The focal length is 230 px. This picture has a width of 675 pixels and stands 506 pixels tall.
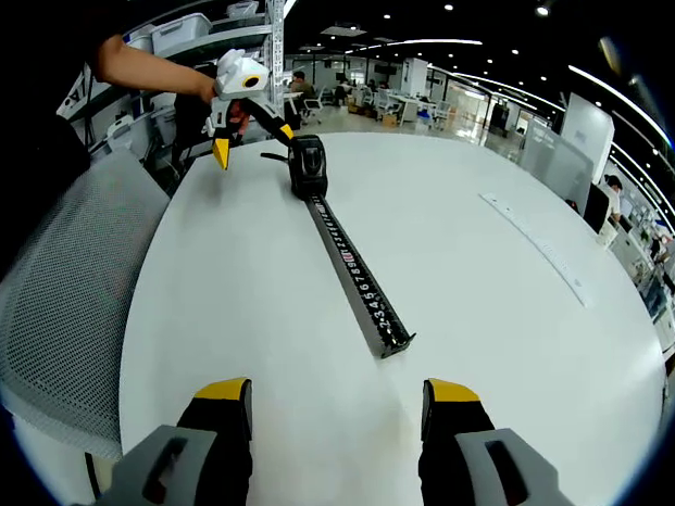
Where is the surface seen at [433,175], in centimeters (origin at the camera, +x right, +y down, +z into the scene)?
(19.5, -16.2, 42.6)

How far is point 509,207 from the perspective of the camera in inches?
14.27

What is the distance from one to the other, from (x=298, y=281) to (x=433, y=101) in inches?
213.08

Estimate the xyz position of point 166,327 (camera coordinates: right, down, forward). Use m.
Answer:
(-0.160, 0.067, 0.164)

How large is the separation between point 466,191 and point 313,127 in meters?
3.825

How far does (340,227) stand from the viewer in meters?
0.265

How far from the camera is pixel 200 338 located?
0.162m

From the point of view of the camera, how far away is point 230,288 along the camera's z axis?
0.203 m

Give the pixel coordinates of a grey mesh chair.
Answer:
(69, 306)

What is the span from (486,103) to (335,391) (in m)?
5.633

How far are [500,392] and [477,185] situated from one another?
0.430 m

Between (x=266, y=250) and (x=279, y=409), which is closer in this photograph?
(x=279, y=409)

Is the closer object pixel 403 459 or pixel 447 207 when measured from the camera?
pixel 403 459

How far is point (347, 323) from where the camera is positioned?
18.2 centimetres

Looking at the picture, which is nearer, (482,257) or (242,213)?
(482,257)

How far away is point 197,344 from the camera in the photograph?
0.515ft

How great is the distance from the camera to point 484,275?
0.741 ft

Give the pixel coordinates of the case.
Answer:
(308, 166)

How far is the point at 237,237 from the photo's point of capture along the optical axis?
0.855 feet
